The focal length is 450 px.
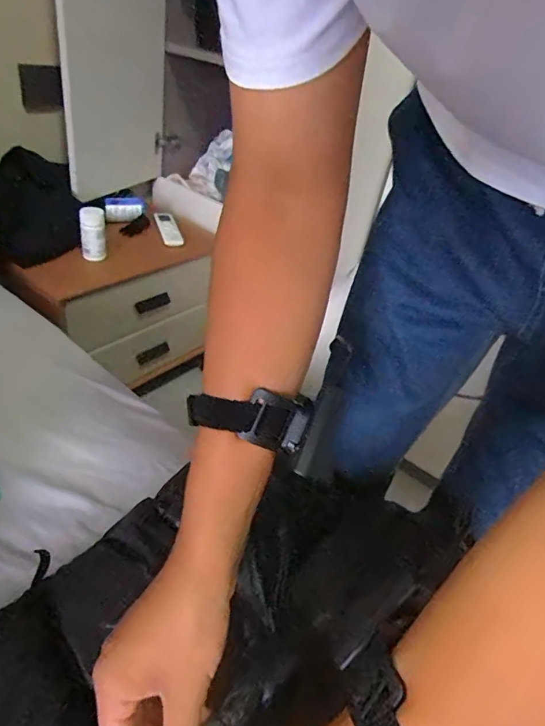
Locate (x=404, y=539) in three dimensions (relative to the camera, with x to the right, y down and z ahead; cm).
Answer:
(13.9, 18.7, 50.2)

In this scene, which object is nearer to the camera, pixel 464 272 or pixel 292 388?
pixel 292 388

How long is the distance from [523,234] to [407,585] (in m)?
0.355

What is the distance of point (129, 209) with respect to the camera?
115.9 centimetres

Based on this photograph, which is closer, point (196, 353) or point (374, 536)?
point (374, 536)

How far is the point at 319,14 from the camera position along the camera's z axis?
0.696 ft

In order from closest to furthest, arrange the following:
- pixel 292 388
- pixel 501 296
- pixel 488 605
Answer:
pixel 488 605 → pixel 292 388 → pixel 501 296

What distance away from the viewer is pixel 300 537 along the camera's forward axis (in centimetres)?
52.6

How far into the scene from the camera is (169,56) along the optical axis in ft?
3.854

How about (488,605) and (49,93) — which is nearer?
(488,605)

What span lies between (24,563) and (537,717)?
1.581ft

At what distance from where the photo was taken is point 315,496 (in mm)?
542

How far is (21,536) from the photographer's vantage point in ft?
1.637

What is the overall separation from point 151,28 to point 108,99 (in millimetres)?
229

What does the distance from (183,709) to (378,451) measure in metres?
0.331

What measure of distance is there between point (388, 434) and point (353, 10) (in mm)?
417

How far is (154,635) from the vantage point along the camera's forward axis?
281 millimetres

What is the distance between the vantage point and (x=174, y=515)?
1.470ft

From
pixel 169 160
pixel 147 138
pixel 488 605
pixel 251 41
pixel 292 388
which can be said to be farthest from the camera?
pixel 169 160

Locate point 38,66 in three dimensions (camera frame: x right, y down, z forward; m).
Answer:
(-0.548, -0.693, 0.988)

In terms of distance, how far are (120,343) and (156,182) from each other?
1.873 ft

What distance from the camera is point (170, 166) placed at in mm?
1367

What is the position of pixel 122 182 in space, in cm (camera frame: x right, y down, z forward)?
(-41.6, -50.2, 120.3)
